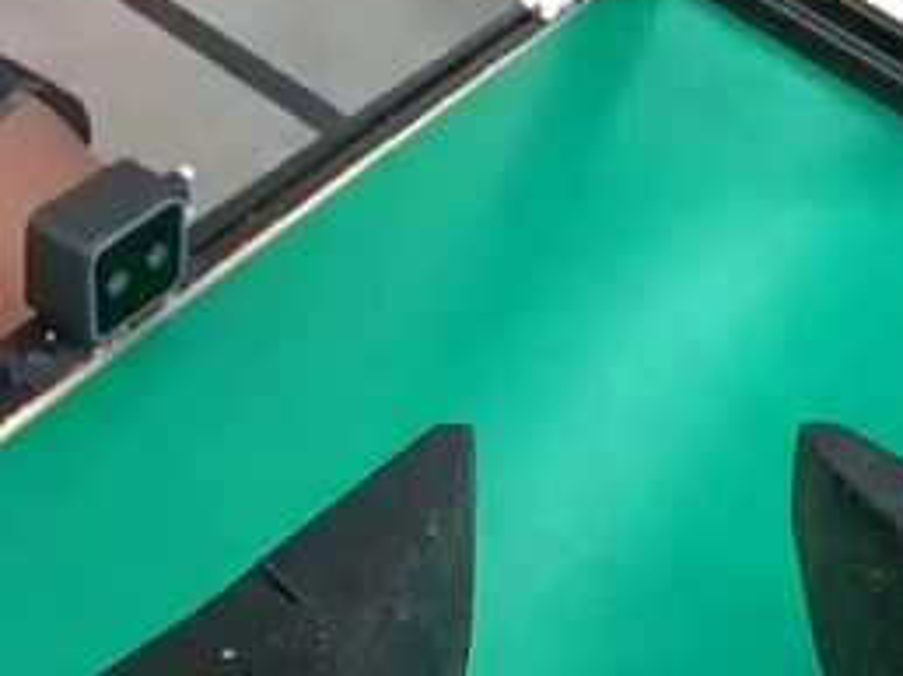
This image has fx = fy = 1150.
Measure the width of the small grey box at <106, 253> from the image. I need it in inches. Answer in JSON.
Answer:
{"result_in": 2.4}
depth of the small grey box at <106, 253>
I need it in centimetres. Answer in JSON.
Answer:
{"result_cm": 35.8}
